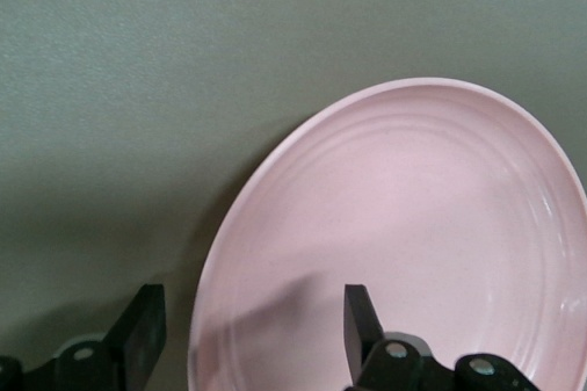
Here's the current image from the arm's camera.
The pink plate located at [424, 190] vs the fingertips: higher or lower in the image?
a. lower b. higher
b
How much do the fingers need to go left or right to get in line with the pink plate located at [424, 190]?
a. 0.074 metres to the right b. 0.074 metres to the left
a
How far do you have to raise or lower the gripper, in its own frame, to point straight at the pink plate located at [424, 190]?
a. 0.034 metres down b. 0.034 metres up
b
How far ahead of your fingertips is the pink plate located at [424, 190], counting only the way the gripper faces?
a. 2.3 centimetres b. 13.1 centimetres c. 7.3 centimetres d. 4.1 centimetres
d
